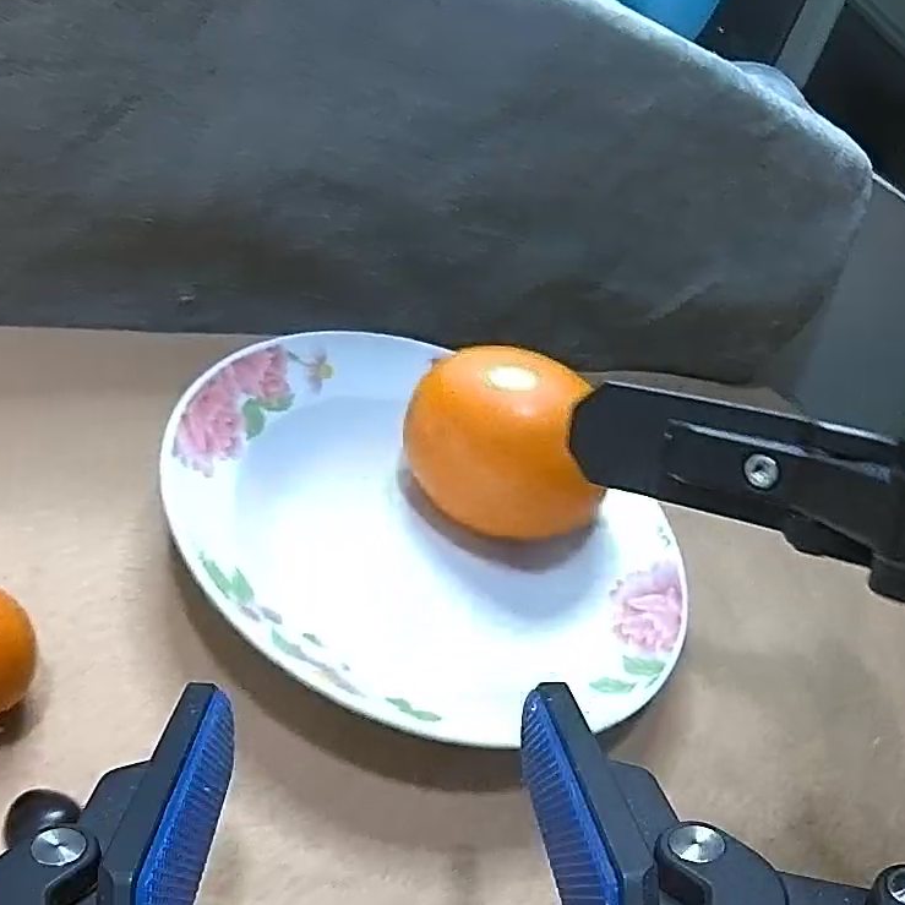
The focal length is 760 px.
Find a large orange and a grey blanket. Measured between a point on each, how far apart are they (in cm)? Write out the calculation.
Large orange: at (491, 458), depth ≈ 23.3 cm
Grey blanket: at (63, 82), depth ≈ 21.6 cm
Gap in the image plane ≈ 19.6 cm
Depth gap = 23.3 - 21.6 = 1.7 cm
Distance = sqrt(gap in the image plane^2 + depth gap^2) = sqrt(19.6^2 + 1.7^2) = 19.7 cm
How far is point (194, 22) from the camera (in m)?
0.22
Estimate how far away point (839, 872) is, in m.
0.20
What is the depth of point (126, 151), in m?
0.24
